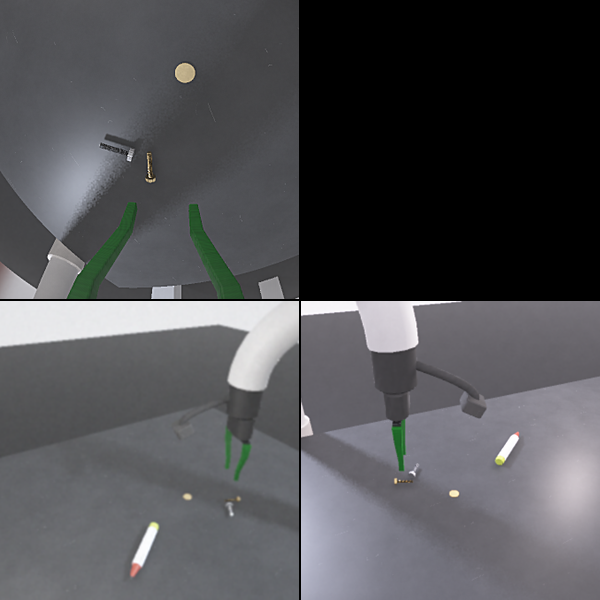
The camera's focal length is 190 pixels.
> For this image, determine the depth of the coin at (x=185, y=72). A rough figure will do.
Approximately 16 cm.
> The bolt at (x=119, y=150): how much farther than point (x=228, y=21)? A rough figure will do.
Approximately 7 cm.
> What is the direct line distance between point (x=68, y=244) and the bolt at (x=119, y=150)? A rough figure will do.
Approximately 28 cm.
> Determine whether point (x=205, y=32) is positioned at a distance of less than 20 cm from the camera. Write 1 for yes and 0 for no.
1
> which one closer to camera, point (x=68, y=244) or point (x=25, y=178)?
Point (x=25, y=178).
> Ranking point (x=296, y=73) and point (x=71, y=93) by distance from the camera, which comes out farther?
Point (x=71, y=93).
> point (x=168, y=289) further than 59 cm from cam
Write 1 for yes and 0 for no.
1
